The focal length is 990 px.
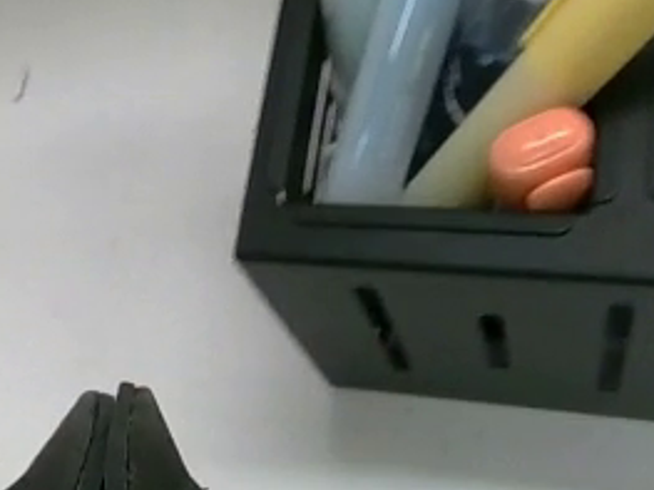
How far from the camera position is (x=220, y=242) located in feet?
1.32

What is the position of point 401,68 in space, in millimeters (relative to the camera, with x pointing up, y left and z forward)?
(45, -18, 263)

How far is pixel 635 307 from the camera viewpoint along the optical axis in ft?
0.81

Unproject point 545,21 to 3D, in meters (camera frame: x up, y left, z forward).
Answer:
(0.051, -0.049, 0.237)

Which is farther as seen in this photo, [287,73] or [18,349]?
[18,349]

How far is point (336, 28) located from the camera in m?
0.28

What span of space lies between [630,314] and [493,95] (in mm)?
62

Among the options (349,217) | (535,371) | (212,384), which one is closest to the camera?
(349,217)

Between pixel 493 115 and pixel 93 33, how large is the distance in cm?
27.1

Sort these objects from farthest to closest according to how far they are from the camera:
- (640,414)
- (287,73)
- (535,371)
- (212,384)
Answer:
(212,384), (640,414), (535,371), (287,73)

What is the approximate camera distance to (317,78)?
0.28 m

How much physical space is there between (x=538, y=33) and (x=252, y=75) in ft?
0.69

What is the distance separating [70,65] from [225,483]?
0.21 meters

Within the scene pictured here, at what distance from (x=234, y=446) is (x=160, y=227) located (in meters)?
0.10

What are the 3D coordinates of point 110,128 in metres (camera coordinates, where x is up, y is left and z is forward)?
(0.053, 0.098, 0.438)

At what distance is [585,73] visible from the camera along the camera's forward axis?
9.31 inches

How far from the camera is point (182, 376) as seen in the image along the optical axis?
0.38m

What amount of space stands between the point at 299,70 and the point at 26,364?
19.8 centimetres

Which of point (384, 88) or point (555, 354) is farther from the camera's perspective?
point (555, 354)

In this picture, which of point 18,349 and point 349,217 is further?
point 18,349

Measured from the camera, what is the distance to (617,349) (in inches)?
10.96

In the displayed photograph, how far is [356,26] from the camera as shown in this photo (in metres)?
0.27

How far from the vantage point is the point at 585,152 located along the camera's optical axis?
23.9 cm
